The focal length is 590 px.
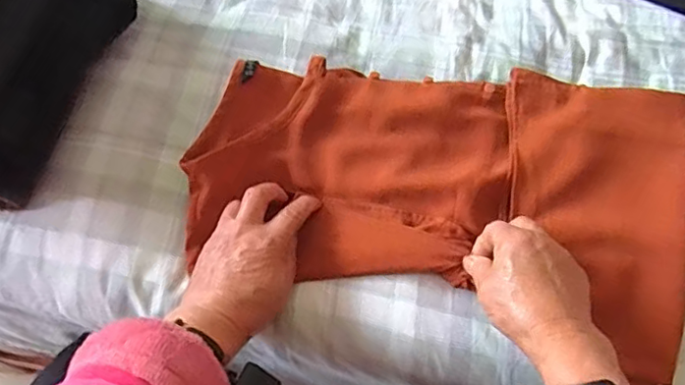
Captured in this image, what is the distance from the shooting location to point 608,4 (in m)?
0.614

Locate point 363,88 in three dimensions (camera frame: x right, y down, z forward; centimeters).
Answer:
(2.0, -9.8, 55.0)

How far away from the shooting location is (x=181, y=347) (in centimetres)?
36.9

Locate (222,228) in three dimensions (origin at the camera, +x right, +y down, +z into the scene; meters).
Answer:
(-0.099, 0.029, 0.493)

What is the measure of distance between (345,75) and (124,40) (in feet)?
0.734

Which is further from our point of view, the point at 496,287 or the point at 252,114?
the point at 252,114

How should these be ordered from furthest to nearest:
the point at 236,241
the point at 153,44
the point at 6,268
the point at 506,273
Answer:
the point at 153,44
the point at 6,268
the point at 236,241
the point at 506,273

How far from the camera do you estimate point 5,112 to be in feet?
1.551

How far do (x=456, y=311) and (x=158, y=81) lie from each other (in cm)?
35.4

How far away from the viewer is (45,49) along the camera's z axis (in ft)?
1.646

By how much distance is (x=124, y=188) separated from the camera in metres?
0.527

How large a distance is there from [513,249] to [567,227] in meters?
0.099

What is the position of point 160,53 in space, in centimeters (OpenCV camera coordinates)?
(-18.1, -13.9, 58.9)

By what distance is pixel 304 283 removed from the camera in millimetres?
498

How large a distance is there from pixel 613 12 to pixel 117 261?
1.803 feet

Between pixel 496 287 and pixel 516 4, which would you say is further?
pixel 516 4

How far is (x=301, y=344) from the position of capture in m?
0.486

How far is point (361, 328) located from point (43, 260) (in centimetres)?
27.8

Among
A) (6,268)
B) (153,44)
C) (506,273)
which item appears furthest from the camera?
(153,44)

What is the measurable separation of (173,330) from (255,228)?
0.415ft

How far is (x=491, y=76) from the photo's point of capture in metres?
0.571

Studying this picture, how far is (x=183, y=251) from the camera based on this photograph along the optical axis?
0.509 m

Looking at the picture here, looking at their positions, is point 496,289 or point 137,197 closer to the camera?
point 496,289
